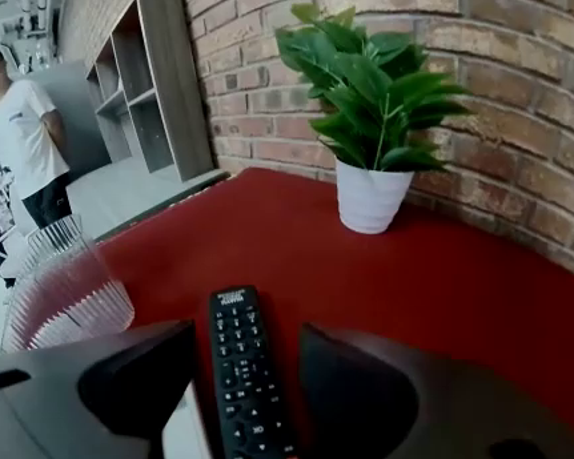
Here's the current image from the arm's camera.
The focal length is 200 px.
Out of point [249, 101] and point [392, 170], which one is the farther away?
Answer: point [249, 101]
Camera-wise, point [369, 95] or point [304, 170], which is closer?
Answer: point [369, 95]
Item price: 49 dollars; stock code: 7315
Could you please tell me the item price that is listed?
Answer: 49 dollars
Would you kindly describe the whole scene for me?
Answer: The view looks across a red surface holding a black remote control, a leafy green plant in a white pot and a clear ribbed container. A brick wall runs behind it, and dark gripper fingers appear at the bottom. On the left, a person in a white top stands in the background near some open shelving.
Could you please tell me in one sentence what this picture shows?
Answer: A black remote control lies on a red surface between dark gripper fingers, with a potted green plant near a brick wall and a clear ribbed container to the left.
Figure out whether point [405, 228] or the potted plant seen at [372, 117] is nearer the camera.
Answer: potted plant seen at [372, 117]
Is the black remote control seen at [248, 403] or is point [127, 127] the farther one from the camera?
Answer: point [127, 127]
